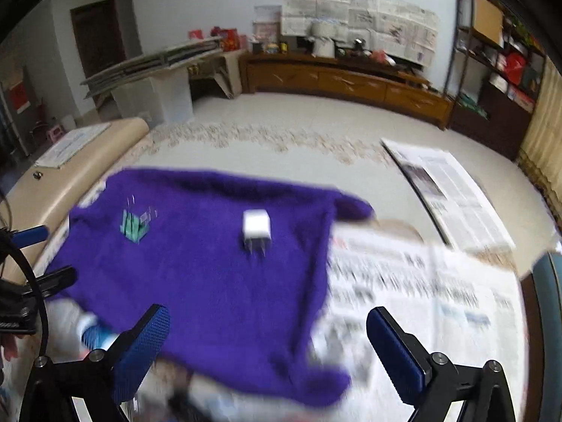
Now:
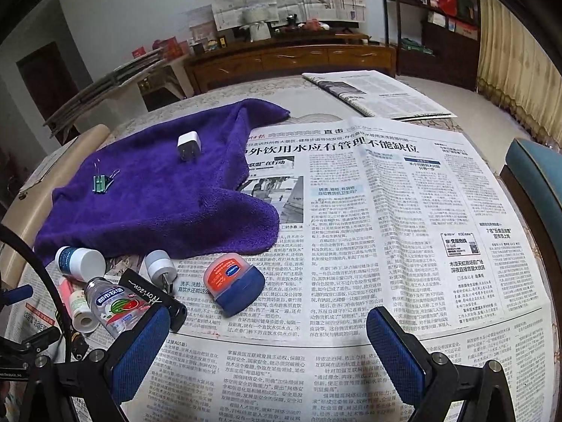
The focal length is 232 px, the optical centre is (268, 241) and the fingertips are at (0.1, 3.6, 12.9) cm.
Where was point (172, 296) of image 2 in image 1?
out of view
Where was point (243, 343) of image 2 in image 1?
out of view
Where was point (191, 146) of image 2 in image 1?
[263, 242]
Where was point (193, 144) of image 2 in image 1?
[266, 241]
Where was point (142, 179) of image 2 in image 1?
[189, 254]
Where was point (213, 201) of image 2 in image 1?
[298, 381]
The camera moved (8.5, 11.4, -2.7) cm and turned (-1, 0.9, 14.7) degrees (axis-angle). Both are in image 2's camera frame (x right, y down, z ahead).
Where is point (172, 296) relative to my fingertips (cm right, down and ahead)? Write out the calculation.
Same point in image 1: out of view, so can't triangulate
Depth by eye: about 16.3 cm
Right of the camera: about -7.4 cm
Down from the camera: about 4.2 cm
From the fingertips = (right, down, depth) - fingertips = (-7.4, 4.2, 16.3) - (0.1, 3.6, 12.9) = (-7.5, 0.6, 3.4) cm
Between the fingers? no
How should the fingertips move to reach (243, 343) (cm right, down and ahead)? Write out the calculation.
Same point in image 1: out of view, so can't triangulate
Depth by eye: about 14.2 cm
Right of the camera: about -1.6 cm
Down from the camera: about 6.7 cm
From the fingertips = (right, down, depth) - fingertips = (-1.6, 6.7, 14.2) - (0.1, 3.6, 12.9) = (-1.7, 3.1, 1.3) cm
Between the fingers? no
